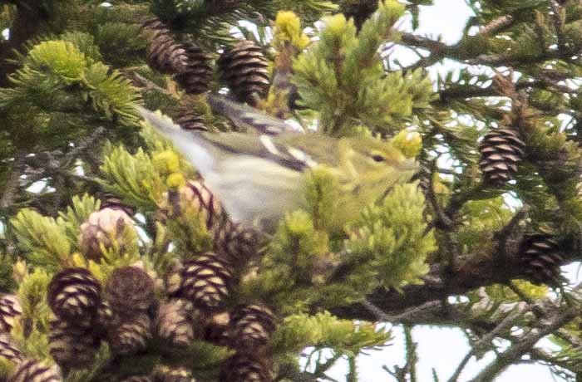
(1) gripper aperture needed for the small pine cone @ (245,71)?
Solution: 0.023 m
(2) wondering how long the yellow-green bird @ (283,165) is
Solution: 0.117 m
(3) Can the hand, opened 0.04 m, get around the dark brown branch @ (455,285)? Reply YES or NO.
Solution: YES
(4) What width must the gripper clear to close on the yellow-green bird @ (283,165)?
Solution: 0.043 m
